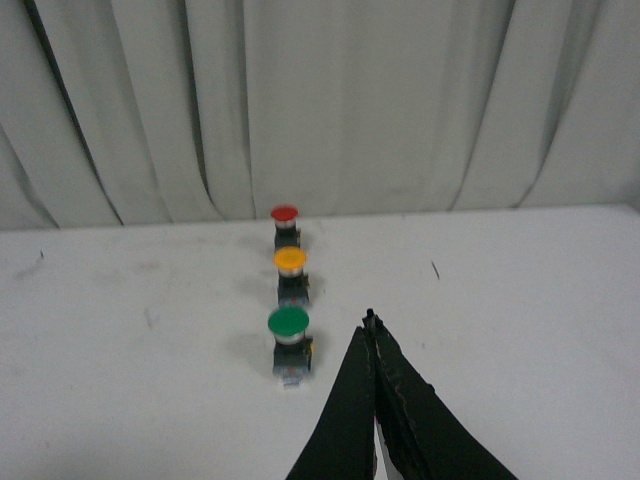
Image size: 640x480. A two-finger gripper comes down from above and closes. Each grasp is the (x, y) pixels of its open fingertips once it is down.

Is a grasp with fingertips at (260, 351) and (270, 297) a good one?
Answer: No

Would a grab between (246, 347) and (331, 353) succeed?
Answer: Yes

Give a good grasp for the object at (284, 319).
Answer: [[253, 336], [329, 337]]

